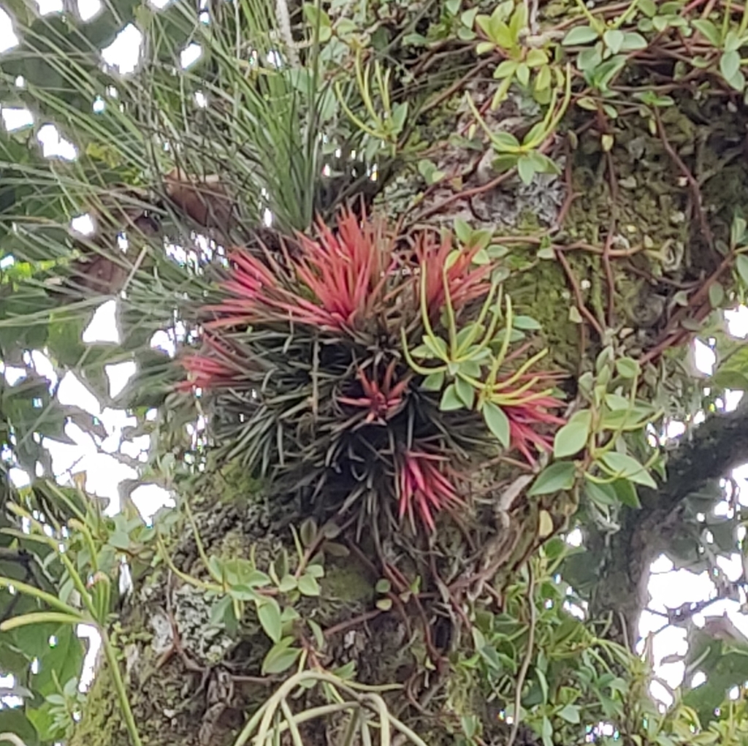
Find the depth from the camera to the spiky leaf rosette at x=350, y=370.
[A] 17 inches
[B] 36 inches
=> B
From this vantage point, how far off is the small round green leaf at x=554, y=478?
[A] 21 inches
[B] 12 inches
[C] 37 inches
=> C
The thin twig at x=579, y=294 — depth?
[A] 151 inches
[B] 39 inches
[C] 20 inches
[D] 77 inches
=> B
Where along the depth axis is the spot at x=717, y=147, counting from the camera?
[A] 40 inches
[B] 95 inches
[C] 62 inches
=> A
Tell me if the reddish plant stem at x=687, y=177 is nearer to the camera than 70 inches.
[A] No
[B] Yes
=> B
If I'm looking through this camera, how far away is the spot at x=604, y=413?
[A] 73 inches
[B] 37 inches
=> B
